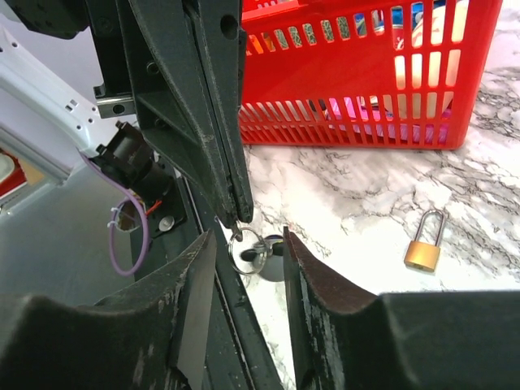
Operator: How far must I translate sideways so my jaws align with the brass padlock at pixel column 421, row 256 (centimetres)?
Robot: right: 17.3 cm
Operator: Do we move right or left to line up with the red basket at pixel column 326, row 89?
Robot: right
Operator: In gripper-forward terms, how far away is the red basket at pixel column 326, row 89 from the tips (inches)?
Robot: about 9.7 in
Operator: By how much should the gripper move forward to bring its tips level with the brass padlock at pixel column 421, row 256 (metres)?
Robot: about 0.083 m
